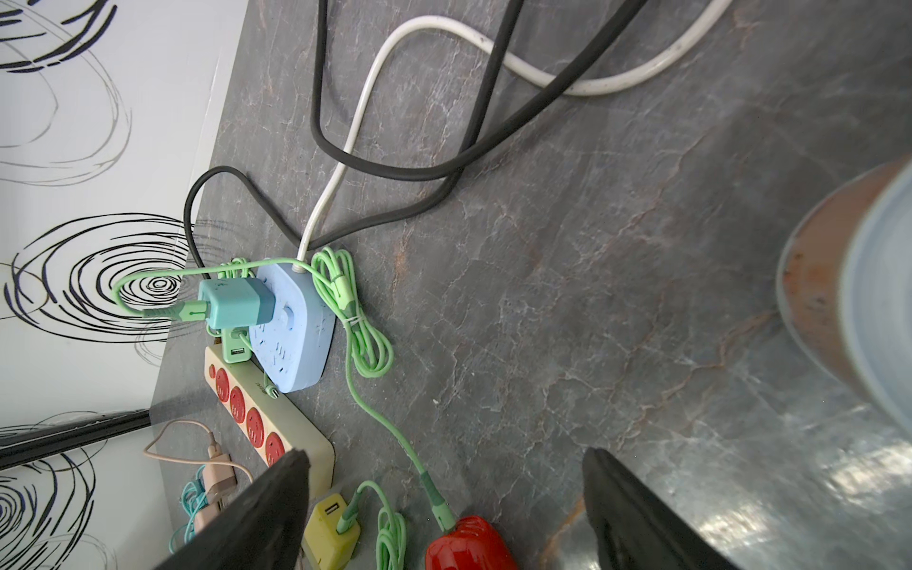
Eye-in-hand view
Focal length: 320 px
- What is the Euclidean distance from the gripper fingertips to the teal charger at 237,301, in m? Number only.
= 0.237
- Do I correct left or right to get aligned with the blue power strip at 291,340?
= left
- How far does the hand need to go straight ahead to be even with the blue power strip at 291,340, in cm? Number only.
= 15.6
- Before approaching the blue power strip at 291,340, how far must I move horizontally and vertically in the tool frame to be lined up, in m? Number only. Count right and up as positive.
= (-0.131, -0.071)
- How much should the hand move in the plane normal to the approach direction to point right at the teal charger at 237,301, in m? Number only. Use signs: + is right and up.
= (-0.169, -0.039)
